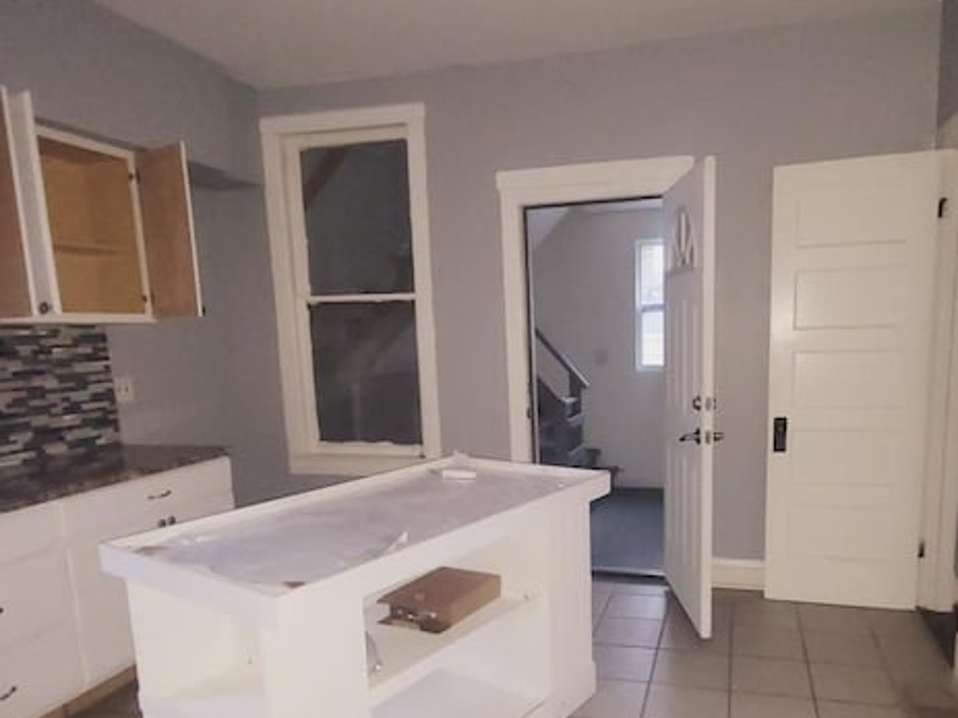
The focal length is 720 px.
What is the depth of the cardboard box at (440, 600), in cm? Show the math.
Opposite edges: (388, 624), (491, 573)
Actual size: about 33.7 cm
Size in the image = sqrt((491 - 388)^2 + (624 - 573)^2) = 115 px
Distance from the camera = focal length * actual size / size in the image = 720 * 33.7 / 115 = 211.0 cm
